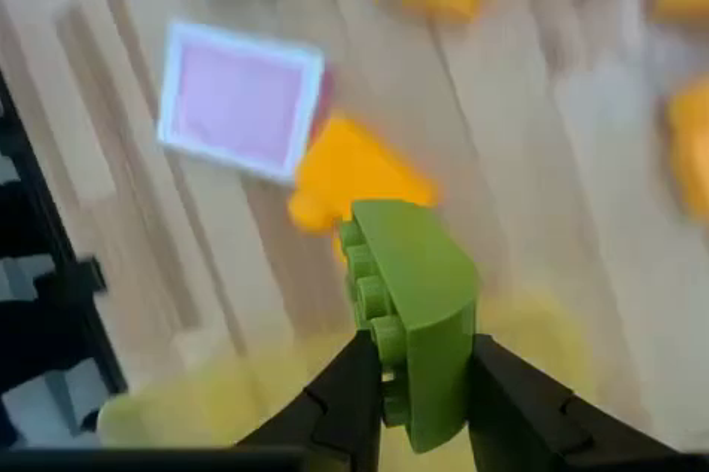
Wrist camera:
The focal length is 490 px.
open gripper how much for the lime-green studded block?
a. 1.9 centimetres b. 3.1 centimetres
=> a
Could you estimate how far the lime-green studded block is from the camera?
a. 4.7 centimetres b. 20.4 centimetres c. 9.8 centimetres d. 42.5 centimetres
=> c
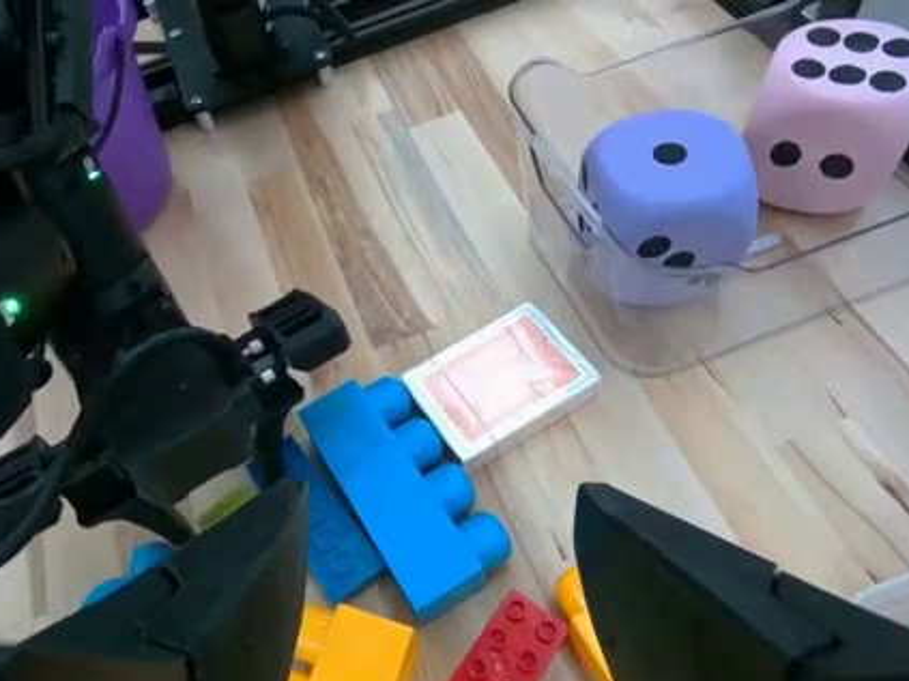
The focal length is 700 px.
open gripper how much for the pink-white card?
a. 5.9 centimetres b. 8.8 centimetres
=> b
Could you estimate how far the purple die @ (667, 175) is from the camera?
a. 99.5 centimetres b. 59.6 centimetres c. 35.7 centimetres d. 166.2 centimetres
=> c
